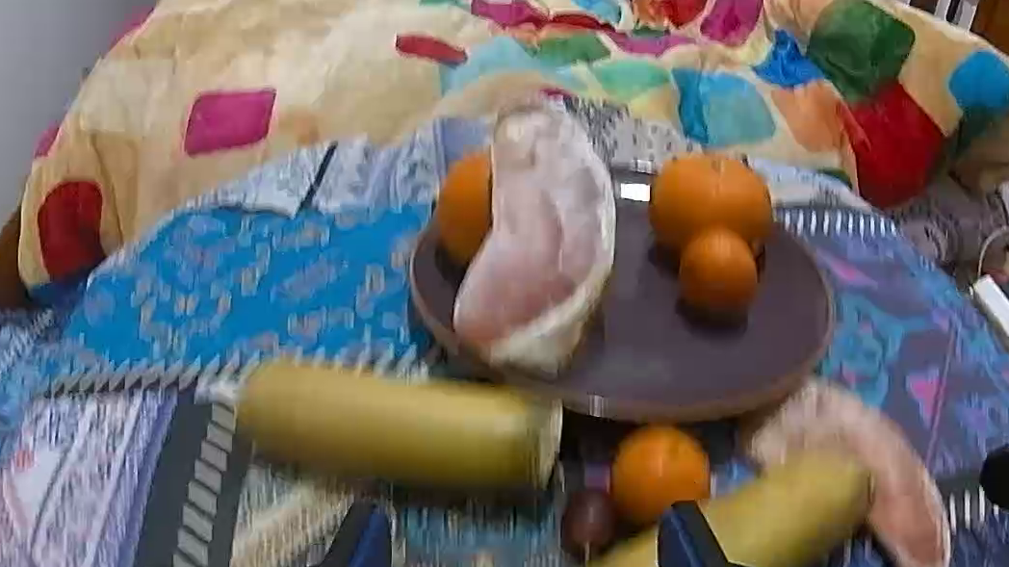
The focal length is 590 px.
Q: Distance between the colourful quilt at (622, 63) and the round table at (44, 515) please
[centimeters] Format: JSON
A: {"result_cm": 66.4}
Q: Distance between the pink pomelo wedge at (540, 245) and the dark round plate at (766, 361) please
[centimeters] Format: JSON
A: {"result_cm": 10.5}
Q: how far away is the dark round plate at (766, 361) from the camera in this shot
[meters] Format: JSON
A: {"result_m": 0.232}
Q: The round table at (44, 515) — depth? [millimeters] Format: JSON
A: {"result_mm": 176}
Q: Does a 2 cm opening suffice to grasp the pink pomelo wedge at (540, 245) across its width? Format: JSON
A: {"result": false}
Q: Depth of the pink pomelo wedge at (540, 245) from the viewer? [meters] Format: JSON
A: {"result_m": 0.217}
